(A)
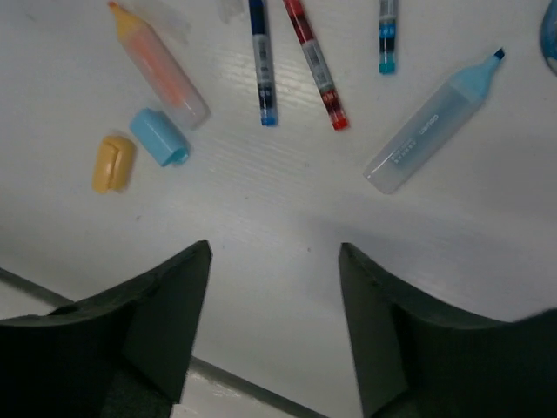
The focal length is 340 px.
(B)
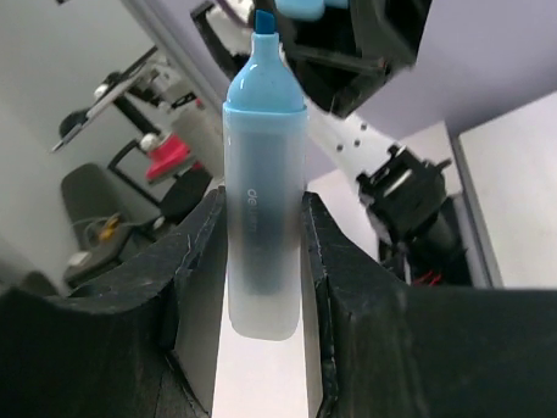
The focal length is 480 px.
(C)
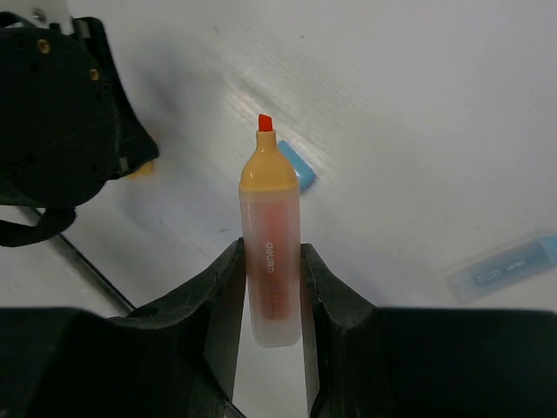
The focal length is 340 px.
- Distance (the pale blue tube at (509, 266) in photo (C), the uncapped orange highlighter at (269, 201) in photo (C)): 22 cm
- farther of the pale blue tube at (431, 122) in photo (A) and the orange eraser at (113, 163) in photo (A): the orange eraser
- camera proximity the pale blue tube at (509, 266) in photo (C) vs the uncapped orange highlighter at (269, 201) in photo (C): the uncapped orange highlighter
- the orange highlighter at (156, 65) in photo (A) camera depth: 24 cm
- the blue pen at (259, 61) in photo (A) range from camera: 22 cm
